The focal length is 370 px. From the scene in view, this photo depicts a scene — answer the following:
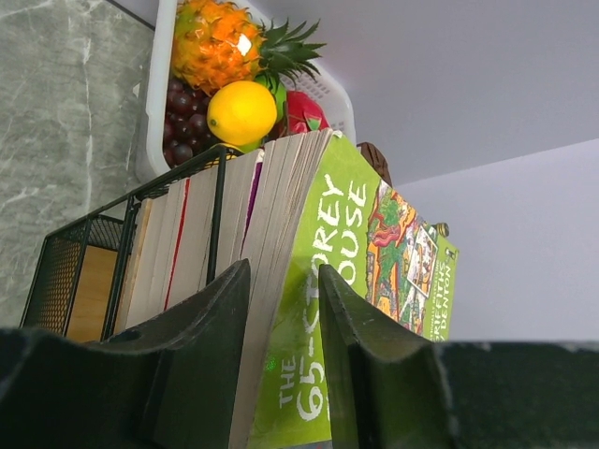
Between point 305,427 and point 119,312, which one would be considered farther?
point 119,312

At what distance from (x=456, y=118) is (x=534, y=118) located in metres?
0.129

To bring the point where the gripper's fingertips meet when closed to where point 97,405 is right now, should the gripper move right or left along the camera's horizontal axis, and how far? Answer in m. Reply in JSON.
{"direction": "left", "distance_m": 0.019}

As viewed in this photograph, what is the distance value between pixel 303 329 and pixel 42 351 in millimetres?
124

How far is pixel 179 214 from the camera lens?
202mm

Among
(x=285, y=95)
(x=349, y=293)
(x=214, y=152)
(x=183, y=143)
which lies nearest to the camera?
(x=349, y=293)

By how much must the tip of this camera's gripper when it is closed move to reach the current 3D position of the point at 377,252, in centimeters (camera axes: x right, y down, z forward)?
(4.9, -0.4, 4.8)

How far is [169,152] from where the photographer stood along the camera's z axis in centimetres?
37.2

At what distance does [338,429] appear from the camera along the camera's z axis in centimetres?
8.4

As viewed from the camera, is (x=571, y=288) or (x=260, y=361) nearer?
(x=260, y=361)

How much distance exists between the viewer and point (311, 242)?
15.3 centimetres

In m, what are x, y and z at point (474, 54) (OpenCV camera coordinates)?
(0.243, -0.237, 0.498)

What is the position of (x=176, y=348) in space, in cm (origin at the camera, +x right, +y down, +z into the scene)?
(-2.2, 2.2, 6.5)

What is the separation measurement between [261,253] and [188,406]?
0.285 ft

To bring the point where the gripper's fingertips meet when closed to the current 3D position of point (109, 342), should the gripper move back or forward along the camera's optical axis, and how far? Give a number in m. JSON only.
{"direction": "back", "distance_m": 0.080}

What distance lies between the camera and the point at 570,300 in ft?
2.104

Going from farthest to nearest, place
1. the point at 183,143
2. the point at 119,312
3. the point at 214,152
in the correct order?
the point at 183,143
the point at 119,312
the point at 214,152

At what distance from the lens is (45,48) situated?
0.355m

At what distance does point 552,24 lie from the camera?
1.452 feet

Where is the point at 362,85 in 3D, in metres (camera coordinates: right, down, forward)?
(0.102, -0.225, 0.581)

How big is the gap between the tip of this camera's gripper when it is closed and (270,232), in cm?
1.7

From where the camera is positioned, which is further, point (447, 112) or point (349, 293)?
point (447, 112)

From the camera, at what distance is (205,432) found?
0.084 metres

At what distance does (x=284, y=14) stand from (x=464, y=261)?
59.0cm

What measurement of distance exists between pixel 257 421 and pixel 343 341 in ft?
0.263

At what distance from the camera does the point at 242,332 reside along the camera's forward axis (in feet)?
0.433

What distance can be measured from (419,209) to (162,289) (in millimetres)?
758
